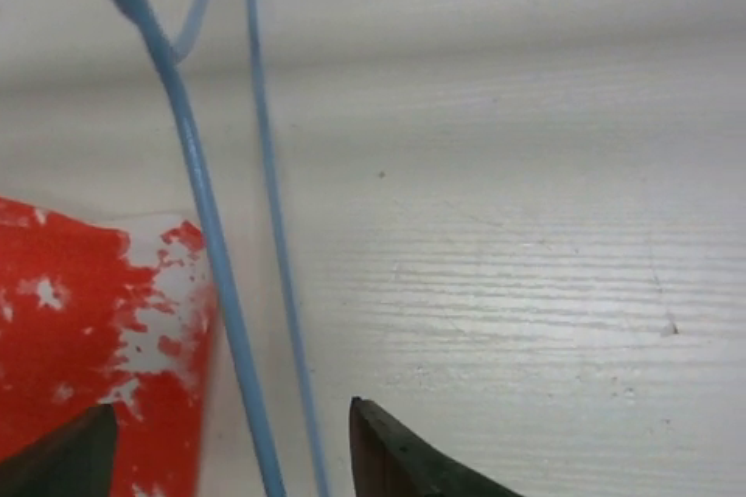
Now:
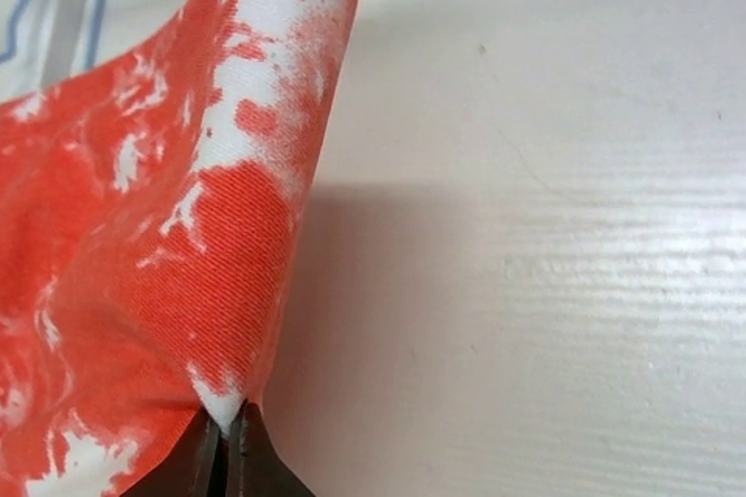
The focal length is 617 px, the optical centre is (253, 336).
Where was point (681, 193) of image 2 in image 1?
[555, 313]
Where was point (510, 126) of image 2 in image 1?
[412, 246]
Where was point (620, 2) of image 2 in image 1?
[494, 149]
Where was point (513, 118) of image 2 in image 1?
[415, 240]
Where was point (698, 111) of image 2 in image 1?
[561, 246]
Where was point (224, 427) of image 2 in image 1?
on the gripper
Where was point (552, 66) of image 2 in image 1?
[444, 196]
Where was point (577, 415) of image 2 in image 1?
out of view
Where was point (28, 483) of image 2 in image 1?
out of view
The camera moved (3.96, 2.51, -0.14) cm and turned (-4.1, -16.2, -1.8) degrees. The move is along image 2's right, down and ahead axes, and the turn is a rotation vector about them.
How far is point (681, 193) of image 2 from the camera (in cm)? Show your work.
In image 1: (555, 313)
Lens distortion: small
Without the rotation = (555, 313) rotated by (4.1, 16.2, 1.8) degrees = (818, 273)
Shift in x = 818 − 681 = 137 px
Pixels from centre = 818 − 253 = 565 px
Depth = (focal length × move right − pixels from centre × move ahead) / shift = (617 × 3.96 − 565 × (-0.14)) / 137 = (2443.32 − (-79.1)) / 137 = 2522.42 / 137 = 18.4 cm
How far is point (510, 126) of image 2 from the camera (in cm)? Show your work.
In image 1: (412, 246)
Lens distortion: small
Without the rotation = (412, 246) rotated by (4.1, 16.2, 1.8) degrees = (627, 194)
Shift in x = 627 − 510 = 117 px
Pixels from centre = 627 − 253 = 374 px
Depth = (focal length × move right − pixels from centre × move ahead) / shift = (617 × 3.96 − 374 × (-0.14)) / 117 = (2443.32 − (-52.36)) / 117 = 2495.68 / 117 = 21.3 cm
